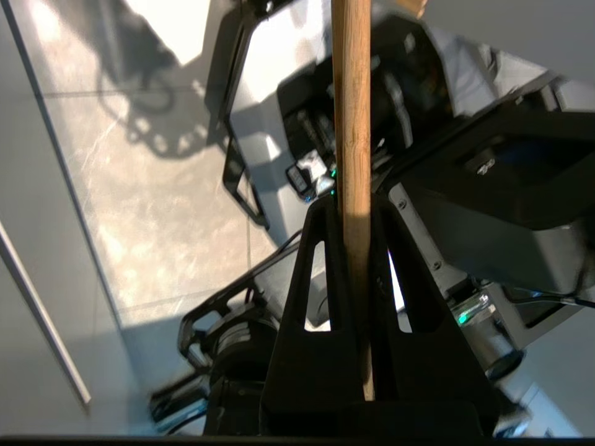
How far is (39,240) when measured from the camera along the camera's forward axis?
1.960 feet

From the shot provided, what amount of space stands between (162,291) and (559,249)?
1.08 meters

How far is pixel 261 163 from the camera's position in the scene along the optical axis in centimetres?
72.4

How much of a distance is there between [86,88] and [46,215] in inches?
11.43

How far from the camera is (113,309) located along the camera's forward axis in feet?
3.75

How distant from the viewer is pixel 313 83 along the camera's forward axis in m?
0.67

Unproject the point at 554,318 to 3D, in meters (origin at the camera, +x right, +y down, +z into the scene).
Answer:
(0.325, 0.120, 0.488)

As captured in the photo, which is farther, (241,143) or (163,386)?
(163,386)

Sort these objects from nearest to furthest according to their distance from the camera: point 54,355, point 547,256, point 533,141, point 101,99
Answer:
point 547,256
point 533,141
point 54,355
point 101,99

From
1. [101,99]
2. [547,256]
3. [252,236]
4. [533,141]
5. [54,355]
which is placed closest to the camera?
[547,256]

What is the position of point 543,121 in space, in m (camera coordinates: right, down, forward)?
(0.240, -0.099, 0.381)

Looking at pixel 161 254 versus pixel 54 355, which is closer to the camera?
pixel 54 355

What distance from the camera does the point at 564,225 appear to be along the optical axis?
252mm

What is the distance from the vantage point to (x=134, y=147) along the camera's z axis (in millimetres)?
898

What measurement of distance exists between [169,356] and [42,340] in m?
0.88

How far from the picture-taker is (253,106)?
2.155ft

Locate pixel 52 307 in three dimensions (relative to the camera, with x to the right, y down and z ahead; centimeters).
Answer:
(-35.3, 12.3, 59.2)

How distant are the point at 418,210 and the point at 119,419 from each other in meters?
0.79

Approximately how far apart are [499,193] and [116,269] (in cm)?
99.3

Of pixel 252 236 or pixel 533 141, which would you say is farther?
pixel 252 236

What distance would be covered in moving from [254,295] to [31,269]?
0.31 m

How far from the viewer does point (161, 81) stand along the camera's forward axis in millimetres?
839

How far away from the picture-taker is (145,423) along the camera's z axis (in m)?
1.16
